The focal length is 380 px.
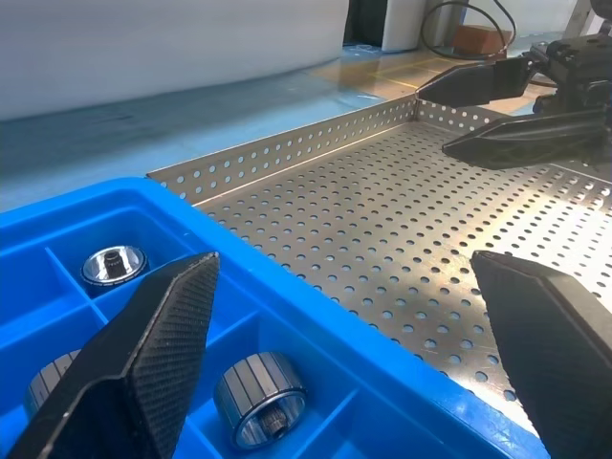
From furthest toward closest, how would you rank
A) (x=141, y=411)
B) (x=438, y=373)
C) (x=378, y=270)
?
(x=378, y=270) → (x=438, y=373) → (x=141, y=411)

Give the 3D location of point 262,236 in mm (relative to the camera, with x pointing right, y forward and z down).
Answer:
(-32, 285, 4)

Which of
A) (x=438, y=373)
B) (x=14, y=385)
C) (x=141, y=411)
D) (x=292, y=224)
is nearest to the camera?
(x=141, y=411)

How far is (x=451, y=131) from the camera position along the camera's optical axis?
497 mm

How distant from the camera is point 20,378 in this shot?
158mm

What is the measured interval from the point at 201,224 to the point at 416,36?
93.2 centimetres

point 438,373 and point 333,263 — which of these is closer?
point 438,373

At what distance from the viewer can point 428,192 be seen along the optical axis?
353 mm

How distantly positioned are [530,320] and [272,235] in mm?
222

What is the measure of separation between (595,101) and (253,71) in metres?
0.534

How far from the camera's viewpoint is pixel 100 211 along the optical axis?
21.7cm

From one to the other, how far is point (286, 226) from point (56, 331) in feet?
0.559

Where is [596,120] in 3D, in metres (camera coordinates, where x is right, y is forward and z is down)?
(0.145, 0.184, -0.055)

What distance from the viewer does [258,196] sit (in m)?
0.334

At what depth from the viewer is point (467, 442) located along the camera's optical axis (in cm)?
11.9

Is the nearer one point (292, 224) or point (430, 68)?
point (292, 224)

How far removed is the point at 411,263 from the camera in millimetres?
265

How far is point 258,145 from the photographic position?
341 mm

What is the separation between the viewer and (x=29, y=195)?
31.4 cm

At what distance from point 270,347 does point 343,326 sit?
0.045m

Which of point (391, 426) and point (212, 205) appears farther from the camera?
point (212, 205)

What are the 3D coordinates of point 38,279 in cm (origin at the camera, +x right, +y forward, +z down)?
(-14.4, 20.1, 2.6)

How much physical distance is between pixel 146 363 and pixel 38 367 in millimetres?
139
